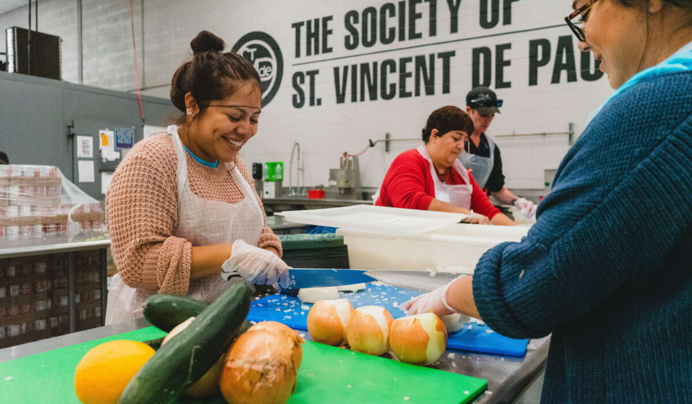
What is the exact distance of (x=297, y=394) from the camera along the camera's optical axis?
0.84m

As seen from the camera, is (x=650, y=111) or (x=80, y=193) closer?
(x=650, y=111)

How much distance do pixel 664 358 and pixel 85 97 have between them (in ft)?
17.7

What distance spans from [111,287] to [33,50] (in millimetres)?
3940

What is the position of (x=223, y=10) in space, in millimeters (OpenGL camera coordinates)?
(-1702, 2663, -6680)

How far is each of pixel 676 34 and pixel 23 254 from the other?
2.99 m

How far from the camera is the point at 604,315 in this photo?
0.73m

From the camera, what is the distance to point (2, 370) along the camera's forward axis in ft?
3.06

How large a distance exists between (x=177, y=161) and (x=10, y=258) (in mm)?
2002

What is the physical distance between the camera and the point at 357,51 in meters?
5.77

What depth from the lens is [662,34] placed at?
2.52 ft

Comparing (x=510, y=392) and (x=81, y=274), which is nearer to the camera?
(x=510, y=392)

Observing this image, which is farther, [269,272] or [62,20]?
[62,20]

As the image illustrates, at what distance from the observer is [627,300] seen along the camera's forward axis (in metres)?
0.71

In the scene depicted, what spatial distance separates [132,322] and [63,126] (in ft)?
13.9

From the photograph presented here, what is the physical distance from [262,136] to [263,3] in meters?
1.75

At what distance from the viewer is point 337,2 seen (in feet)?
19.3

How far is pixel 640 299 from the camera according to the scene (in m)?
0.70

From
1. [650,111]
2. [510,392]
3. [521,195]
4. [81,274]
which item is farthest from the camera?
[521,195]

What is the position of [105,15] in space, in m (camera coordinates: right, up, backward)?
(-3.87, 2.99, -7.74)

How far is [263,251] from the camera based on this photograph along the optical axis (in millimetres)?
1516

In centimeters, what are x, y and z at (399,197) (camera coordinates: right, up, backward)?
(32, 3, -282)

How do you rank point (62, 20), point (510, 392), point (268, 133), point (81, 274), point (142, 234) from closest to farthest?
point (510, 392) → point (142, 234) → point (81, 274) → point (268, 133) → point (62, 20)
